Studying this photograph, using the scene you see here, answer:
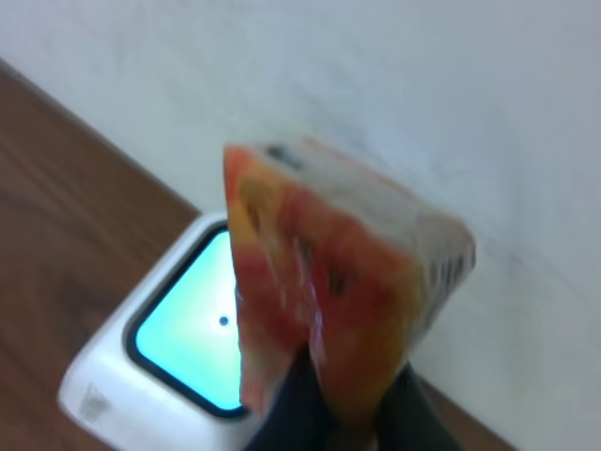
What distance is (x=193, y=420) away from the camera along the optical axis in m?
0.185

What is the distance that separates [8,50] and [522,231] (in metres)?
0.360

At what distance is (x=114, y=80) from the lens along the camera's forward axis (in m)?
0.271

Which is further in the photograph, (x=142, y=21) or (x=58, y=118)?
(x=58, y=118)

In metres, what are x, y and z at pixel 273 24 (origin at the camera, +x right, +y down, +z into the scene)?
(-0.012, -0.096, 0.195)

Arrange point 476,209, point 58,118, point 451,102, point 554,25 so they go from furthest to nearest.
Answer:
point 58,118, point 476,209, point 451,102, point 554,25

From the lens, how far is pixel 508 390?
27.6cm

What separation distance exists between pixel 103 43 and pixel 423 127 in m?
0.201

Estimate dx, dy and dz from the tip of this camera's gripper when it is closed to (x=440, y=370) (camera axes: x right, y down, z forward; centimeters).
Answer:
(9.8, 7.6, 20.6)

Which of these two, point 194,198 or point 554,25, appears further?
point 194,198

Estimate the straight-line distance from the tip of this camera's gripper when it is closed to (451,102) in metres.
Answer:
0.134

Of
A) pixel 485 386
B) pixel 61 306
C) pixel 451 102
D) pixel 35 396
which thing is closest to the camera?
pixel 451 102

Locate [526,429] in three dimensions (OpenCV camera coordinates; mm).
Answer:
(173, 156, 295)

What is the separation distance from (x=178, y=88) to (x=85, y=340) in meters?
0.156

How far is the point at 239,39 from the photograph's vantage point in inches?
8.20

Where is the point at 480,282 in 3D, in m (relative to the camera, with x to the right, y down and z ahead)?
(0.106, 0.033, 0.230)

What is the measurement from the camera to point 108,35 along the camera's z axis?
0.250 metres

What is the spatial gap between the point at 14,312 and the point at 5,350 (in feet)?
0.067

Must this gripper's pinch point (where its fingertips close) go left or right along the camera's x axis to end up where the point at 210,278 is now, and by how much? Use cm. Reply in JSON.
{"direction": "left", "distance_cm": 5.2}

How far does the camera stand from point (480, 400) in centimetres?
30.0

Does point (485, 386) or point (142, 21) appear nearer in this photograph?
point (142, 21)

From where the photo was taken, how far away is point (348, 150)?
0.217 metres

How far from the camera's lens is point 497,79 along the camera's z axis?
0.161m

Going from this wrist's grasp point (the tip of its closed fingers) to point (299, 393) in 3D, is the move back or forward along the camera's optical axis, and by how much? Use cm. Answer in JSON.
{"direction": "back", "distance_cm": 2.7}

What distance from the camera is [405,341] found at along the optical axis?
0.222 feet

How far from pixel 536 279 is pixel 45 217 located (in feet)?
0.974

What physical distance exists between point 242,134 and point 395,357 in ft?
0.655
